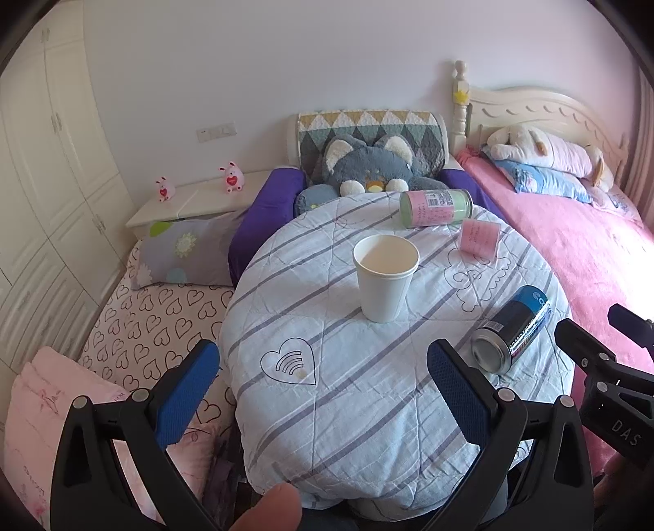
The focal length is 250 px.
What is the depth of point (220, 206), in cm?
114.2
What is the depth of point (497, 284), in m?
0.323
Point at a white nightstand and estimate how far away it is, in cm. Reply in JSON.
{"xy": [205, 198], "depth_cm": 124.2}
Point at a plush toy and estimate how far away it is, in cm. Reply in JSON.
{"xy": [235, 179], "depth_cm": 119.9}
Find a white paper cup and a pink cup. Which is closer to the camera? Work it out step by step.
White paper cup: at (387, 260), depth ≈ 30.6 cm
Pink cup: at (480, 237), depth ≈ 34.2 cm
Compare the depths: 30.6 < 34.2
Closer to the camera: white paper cup
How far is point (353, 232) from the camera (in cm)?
45.1
